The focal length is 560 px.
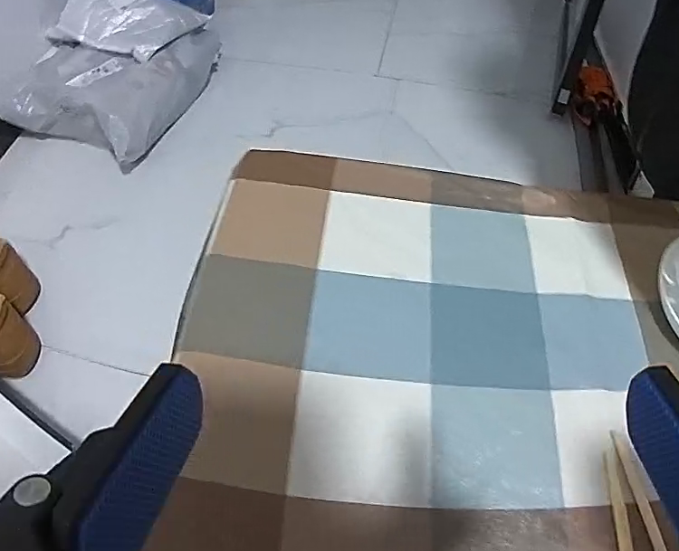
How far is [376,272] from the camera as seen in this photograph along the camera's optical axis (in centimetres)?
30.8

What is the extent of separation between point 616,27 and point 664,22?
65.8 cm

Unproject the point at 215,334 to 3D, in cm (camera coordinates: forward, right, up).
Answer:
(27.8, -6.3, -3.0)

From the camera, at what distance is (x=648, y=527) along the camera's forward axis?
216mm

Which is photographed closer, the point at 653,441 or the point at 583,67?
the point at 653,441

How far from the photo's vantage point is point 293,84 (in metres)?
1.145

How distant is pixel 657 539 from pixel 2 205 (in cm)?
105.5

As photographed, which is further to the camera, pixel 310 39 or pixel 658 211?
pixel 310 39

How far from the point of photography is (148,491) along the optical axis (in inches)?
3.52

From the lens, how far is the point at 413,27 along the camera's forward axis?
1335 mm

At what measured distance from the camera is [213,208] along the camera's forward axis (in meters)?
0.915

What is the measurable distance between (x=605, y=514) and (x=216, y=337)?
0.677ft

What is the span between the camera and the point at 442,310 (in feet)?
0.967

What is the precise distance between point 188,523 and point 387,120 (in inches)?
38.24

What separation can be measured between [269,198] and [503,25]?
131.9cm

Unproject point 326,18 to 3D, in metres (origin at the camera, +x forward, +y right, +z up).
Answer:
(1.346, -0.047, 0.664)

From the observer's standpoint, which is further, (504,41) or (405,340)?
(504,41)

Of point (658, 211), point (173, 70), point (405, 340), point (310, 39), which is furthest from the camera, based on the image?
point (310, 39)

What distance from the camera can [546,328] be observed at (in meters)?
0.289

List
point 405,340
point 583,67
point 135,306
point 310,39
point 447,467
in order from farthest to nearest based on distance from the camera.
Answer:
point 310,39, point 583,67, point 135,306, point 405,340, point 447,467

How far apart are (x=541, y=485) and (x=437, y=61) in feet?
3.854

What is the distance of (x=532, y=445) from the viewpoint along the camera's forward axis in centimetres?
24.7

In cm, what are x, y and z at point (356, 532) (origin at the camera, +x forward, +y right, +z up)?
(22.0, 0.4, -10.9)
